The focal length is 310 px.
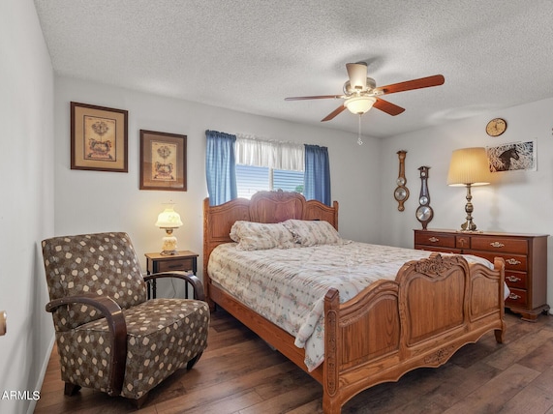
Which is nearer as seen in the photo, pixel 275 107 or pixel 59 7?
pixel 59 7

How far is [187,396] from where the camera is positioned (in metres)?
2.04

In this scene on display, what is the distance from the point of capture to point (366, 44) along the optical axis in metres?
2.47

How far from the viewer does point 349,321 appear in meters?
1.82

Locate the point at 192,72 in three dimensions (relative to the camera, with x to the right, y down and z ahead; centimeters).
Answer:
(-83, -133, 304)

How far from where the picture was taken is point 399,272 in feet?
6.83

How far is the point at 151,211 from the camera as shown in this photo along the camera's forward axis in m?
3.67

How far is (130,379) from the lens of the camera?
187cm

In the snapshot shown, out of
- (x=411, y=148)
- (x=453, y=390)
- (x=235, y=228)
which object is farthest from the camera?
(x=411, y=148)

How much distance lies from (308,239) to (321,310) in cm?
208

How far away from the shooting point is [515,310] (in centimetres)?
346

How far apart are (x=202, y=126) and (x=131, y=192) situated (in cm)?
123

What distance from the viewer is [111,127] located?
11.3 feet

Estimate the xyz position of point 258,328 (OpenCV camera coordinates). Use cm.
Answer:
(-16, 104, 262)

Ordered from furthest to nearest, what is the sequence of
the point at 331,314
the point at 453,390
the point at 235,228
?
the point at 235,228, the point at 453,390, the point at 331,314

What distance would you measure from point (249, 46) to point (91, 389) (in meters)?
2.77

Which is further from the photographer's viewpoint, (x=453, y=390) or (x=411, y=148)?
(x=411, y=148)

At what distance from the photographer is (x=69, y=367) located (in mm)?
1982

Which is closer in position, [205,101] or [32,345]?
[32,345]

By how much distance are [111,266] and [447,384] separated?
8.69 feet

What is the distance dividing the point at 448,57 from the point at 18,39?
3.12m

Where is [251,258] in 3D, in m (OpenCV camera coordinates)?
(-0.25, 0.51, 3.02)

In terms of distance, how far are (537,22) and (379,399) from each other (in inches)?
112
